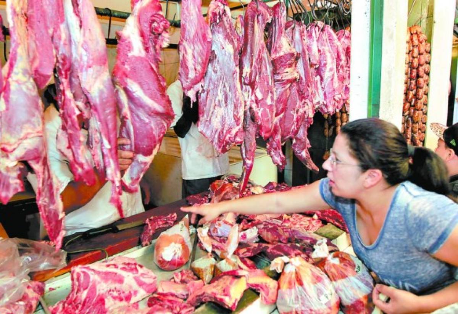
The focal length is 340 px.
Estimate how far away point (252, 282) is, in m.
1.864
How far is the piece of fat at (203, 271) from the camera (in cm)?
204.7
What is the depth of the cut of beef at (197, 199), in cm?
314.6
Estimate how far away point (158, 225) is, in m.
2.582
